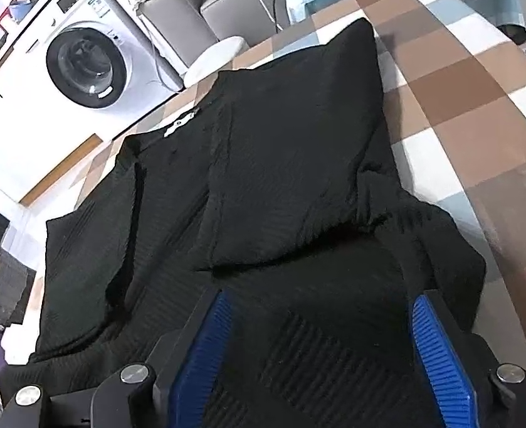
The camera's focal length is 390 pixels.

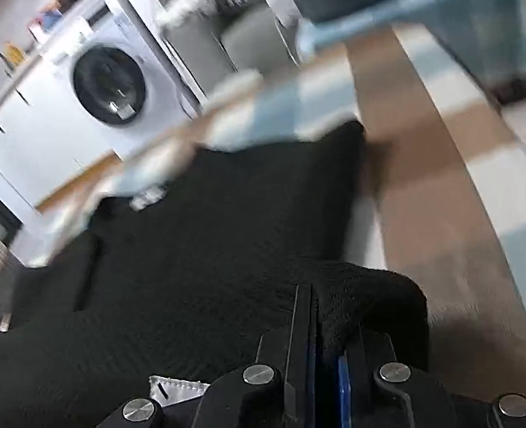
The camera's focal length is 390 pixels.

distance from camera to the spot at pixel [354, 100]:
348 millimeters.
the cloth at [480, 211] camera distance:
191 millimeters.
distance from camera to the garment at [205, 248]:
293 millimeters.
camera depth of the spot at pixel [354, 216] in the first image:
233 millimeters.
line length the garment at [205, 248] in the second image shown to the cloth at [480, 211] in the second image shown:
197 millimeters.
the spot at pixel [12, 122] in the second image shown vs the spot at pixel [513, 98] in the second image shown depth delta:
1462 millimeters.
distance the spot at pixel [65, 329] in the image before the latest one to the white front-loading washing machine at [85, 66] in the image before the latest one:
1914 millimeters.
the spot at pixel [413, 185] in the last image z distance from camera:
234 millimeters.
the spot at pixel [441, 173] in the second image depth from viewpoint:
227 millimeters.
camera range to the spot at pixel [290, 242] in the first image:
257 millimeters.
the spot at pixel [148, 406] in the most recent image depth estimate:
72 millimeters.
